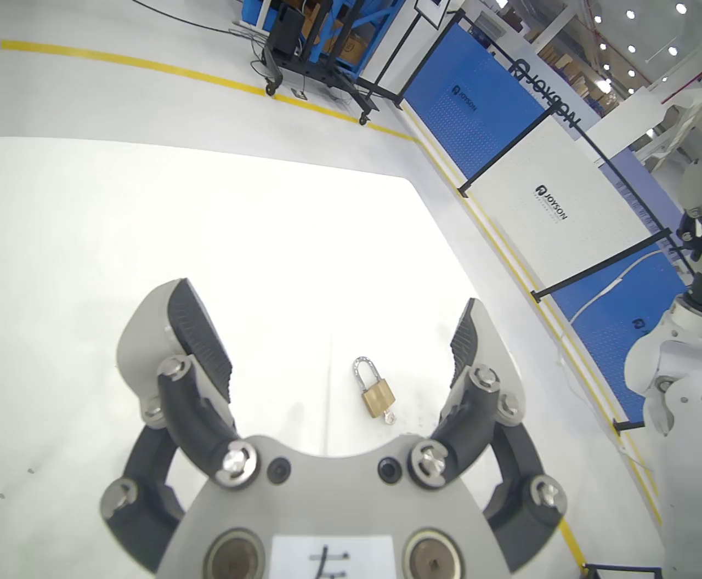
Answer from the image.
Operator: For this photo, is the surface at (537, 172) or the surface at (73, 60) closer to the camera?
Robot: The surface at (73, 60) is closer to the camera.
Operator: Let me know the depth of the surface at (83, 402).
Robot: Maybe 0.20 m.
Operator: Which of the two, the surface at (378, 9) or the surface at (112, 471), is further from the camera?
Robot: The surface at (378, 9) is the more distant one.
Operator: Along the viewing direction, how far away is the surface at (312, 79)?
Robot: Somewhere near 2.39 m.
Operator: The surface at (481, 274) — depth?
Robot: Estimated at 2.41 m.
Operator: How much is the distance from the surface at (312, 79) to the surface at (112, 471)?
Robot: About 3.06 m, straight-line.
